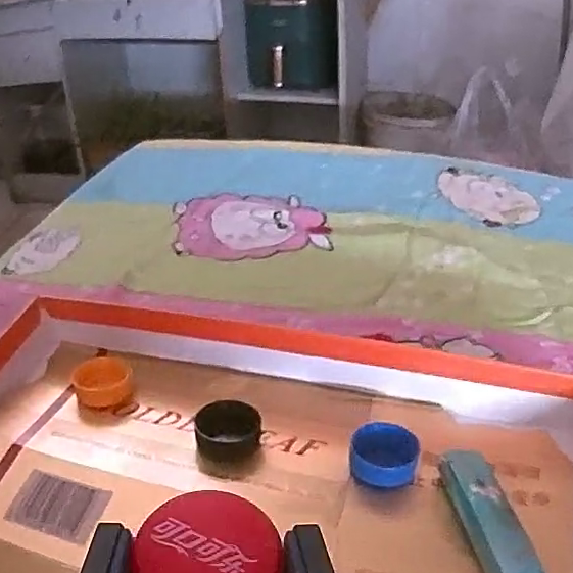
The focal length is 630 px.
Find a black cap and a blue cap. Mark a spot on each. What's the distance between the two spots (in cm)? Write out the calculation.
Black cap: pixel (228, 433), depth ≈ 27.7 cm
Blue cap: pixel (384, 454), depth ≈ 26.4 cm
Gap across the image ≈ 6.8 cm
Depth gap = 27.7 - 26.4 = 1.3 cm
Total distance = sqrt(gap across the image^2 + depth gap^2) = sqrt(6.8^2 + 1.3^2) = 6.9 cm
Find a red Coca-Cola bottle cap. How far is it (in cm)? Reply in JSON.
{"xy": [207, 564], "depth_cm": 11.4}
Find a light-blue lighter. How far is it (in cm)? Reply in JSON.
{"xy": [496, 538], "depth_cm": 21.5}
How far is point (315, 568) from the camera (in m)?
0.10
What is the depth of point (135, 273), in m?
0.41
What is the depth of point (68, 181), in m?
1.99
